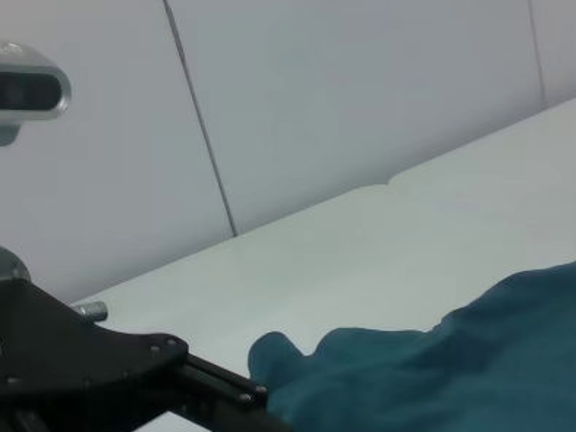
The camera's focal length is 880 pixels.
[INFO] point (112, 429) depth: 32.4 cm
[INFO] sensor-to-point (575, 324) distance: 52.6 cm
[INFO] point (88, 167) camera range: 83.7 cm
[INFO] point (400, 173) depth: 92.6 cm
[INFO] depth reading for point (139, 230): 87.2 cm
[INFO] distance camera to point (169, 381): 34.8 cm
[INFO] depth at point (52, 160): 82.3 cm
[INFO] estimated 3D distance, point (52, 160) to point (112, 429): 53.8 cm
